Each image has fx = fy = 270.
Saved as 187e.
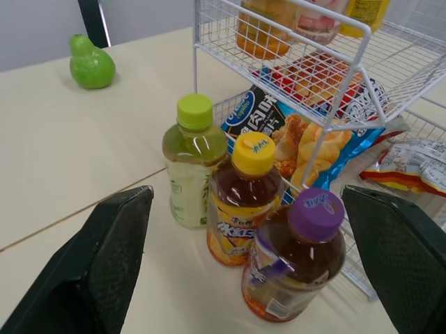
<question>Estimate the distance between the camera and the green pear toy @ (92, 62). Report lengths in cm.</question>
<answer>46.8 cm.</answer>
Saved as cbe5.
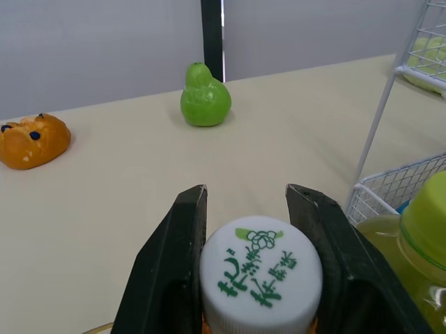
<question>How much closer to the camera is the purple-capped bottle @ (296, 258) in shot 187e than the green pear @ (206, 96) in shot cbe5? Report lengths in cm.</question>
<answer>20.8 cm.</answer>
